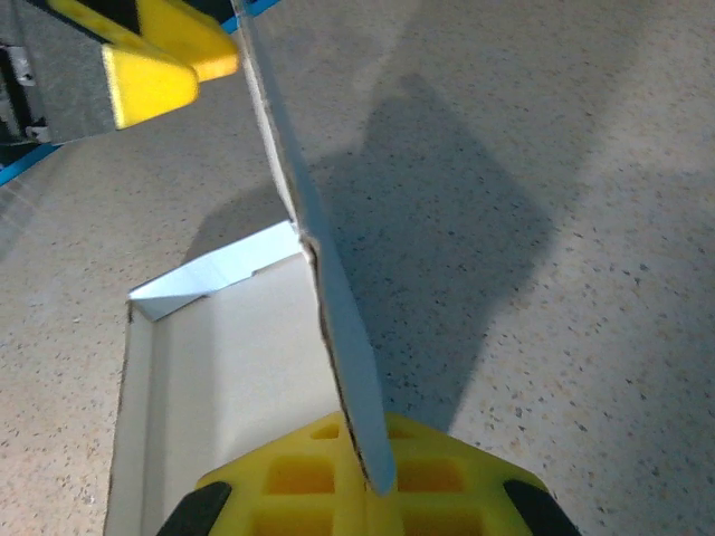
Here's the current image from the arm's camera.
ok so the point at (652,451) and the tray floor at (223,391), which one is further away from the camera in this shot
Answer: the tray floor at (223,391)
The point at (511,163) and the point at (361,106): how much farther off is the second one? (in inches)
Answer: approximately 3.8 inches
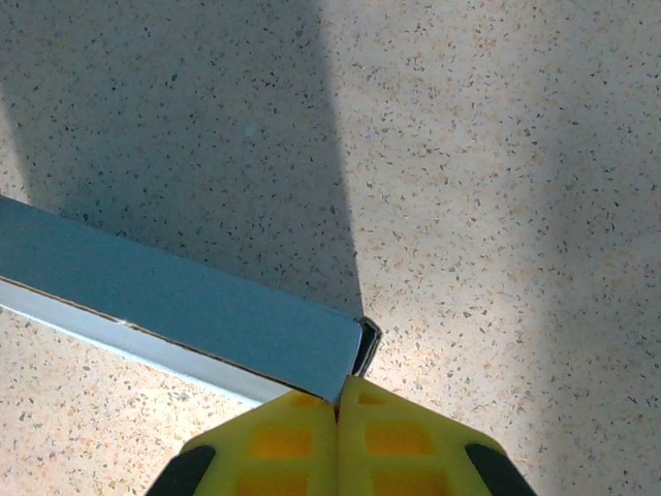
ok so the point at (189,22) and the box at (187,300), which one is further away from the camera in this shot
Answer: the point at (189,22)
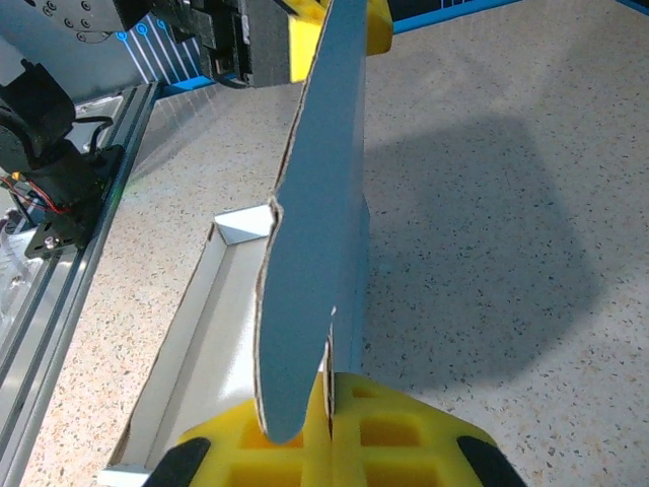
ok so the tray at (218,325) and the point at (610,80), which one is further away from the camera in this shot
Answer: the point at (610,80)
